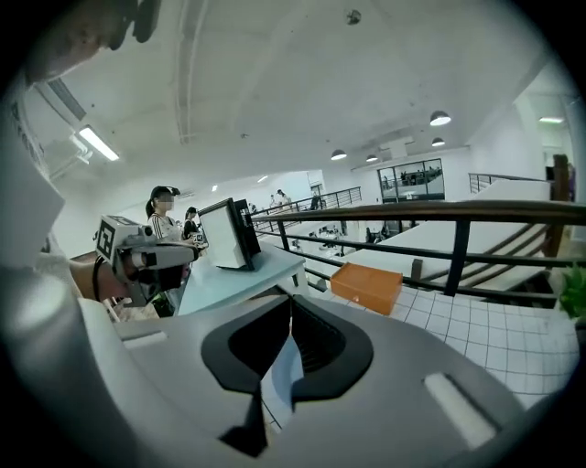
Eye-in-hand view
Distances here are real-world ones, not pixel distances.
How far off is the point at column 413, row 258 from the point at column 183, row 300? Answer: roughly 9 feet
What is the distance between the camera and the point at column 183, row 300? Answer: roughly 2 feet
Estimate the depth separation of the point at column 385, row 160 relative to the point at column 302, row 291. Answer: roughly 14 feet
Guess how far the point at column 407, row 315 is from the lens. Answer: roughly 1 foot
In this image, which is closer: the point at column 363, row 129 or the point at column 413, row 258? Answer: the point at column 413, row 258
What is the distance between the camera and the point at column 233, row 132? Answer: roughly 10 feet
